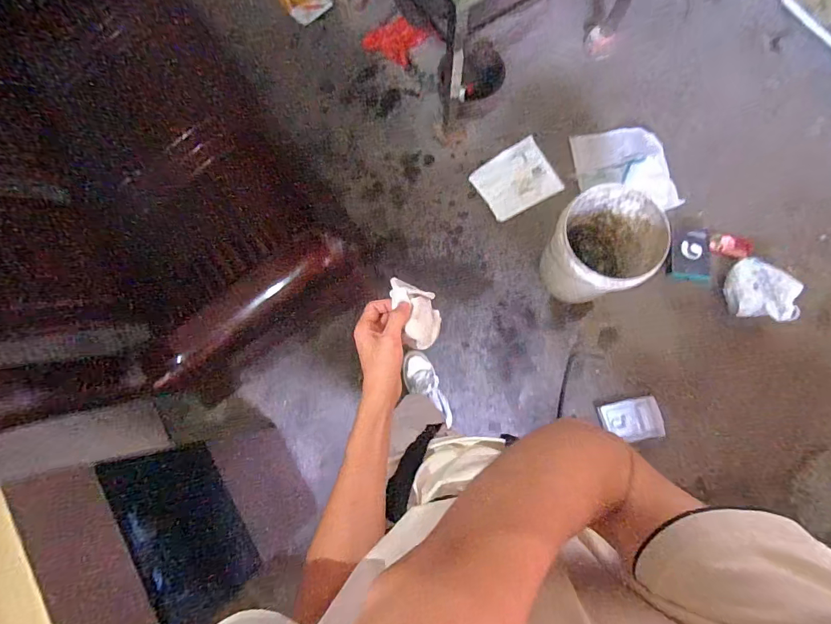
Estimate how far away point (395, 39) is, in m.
1.365
